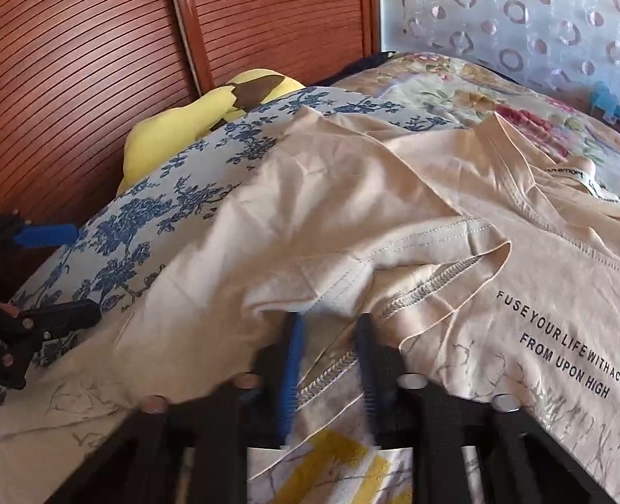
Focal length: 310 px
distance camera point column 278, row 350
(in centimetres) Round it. about 9 cm
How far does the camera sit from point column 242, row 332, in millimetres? about 108 mm
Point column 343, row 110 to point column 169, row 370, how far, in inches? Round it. about 9 in
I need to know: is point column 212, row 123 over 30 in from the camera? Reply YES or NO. NO
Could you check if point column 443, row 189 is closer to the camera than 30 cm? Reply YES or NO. YES
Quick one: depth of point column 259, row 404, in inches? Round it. about 3 in
